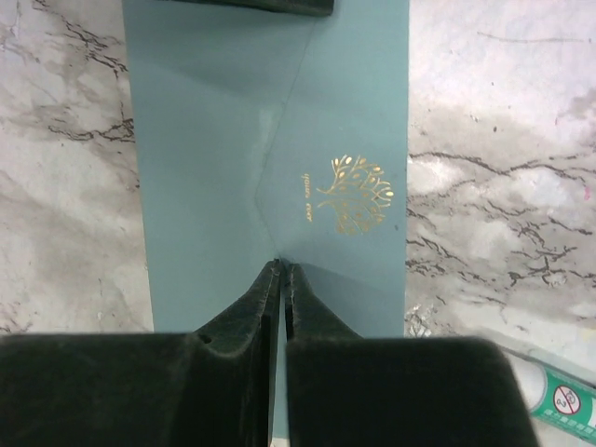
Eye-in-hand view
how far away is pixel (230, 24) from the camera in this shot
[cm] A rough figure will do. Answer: 14 cm
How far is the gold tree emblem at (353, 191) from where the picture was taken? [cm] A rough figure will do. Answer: 15 cm
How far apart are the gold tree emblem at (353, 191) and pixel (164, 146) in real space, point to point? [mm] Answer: 81 mm
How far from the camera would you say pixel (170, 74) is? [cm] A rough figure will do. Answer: 15 cm
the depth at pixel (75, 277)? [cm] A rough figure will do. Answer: 17 cm
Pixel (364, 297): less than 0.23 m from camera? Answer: Yes
